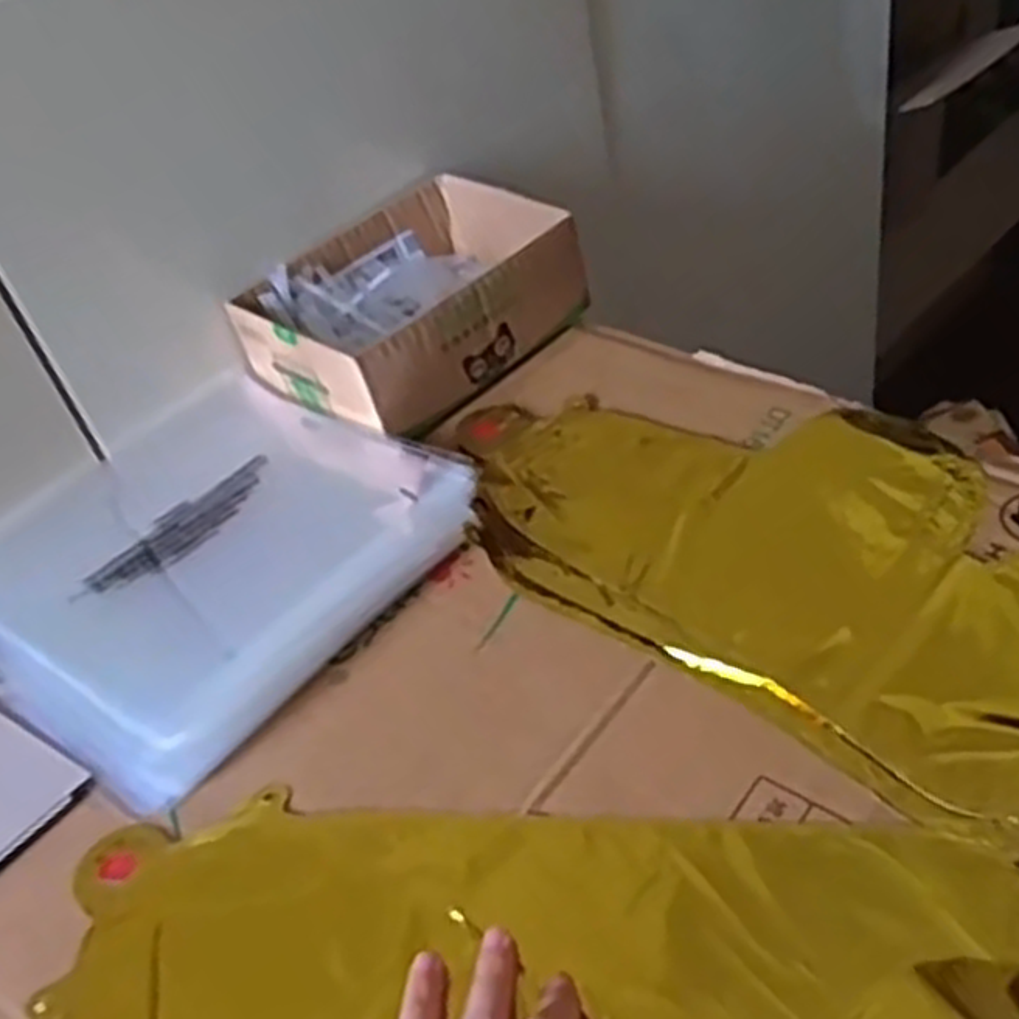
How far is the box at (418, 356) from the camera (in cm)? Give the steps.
Endpoints: (284, 396), (566, 210)
Actual span ≈ 21.2 cm
Span in the image = √((566 − 284)² + (396 − 210)²) = 338 px
Focal length ≈ 1140 px
Depth = focal length × actual span / span in the image = 1140 × 21.2 / 338 = 71.5 cm
